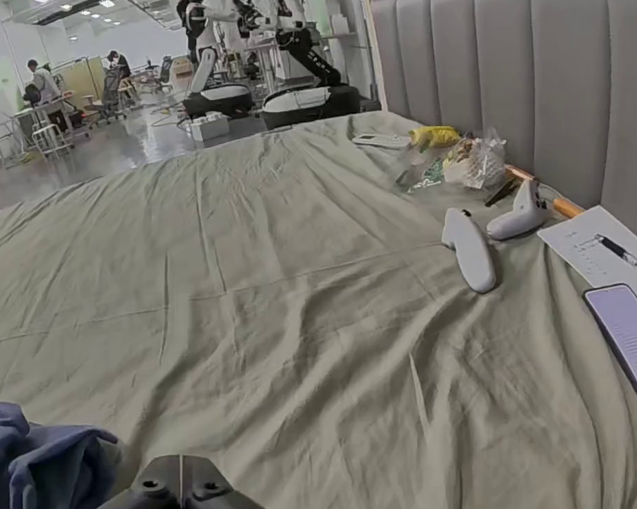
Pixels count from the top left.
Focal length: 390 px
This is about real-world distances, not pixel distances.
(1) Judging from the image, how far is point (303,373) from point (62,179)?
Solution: 395.1 cm
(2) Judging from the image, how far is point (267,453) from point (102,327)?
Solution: 26.8 cm
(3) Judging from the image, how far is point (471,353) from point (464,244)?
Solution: 16.0 cm
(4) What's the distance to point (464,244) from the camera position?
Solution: 47.4 cm
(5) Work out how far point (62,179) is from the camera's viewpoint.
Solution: 329.0 cm
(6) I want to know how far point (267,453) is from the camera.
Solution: 27.5 cm
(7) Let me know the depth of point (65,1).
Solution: 542.0 cm
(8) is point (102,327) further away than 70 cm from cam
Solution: No
